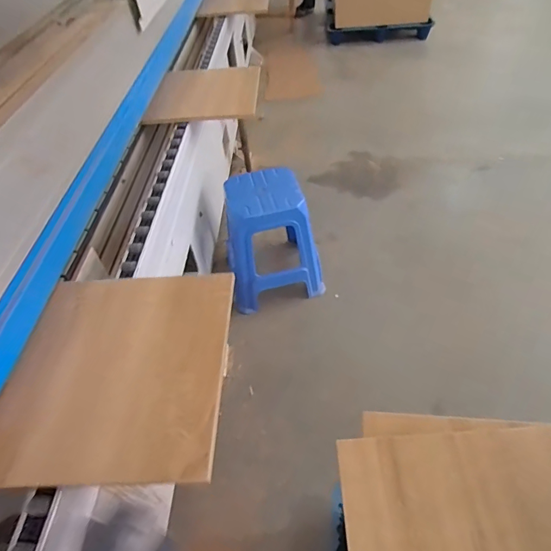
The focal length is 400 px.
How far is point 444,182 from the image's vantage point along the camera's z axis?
2.100 metres

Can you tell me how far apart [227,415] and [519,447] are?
0.986 m

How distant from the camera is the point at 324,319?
5.442 ft

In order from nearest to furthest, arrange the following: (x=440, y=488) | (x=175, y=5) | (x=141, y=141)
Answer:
(x=440, y=488) → (x=141, y=141) → (x=175, y=5)

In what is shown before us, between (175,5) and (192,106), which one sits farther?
(175,5)

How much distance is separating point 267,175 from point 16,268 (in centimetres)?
108.5

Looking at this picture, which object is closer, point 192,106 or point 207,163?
point 192,106

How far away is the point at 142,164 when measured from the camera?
108.6cm

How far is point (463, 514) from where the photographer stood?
52.3cm

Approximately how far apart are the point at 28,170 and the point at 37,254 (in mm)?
134

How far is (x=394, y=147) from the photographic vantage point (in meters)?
2.311

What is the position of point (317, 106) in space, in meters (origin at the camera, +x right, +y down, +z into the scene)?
(0.241, -0.947, 2.271)

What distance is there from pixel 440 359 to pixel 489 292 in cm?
35.4

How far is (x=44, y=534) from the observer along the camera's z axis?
0.461 meters

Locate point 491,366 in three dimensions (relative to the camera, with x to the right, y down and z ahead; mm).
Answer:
(843, 356, 1506)

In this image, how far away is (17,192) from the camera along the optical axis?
2.081ft

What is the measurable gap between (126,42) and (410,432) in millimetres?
1100

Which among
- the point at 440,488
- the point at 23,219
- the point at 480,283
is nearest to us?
the point at 440,488

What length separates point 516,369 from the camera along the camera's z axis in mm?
1463

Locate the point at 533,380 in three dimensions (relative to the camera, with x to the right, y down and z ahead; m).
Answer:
(0.960, 0.390, 1.428)

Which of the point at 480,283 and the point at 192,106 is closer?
the point at 192,106

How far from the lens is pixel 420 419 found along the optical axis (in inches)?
24.76

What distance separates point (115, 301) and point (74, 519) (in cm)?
30.7
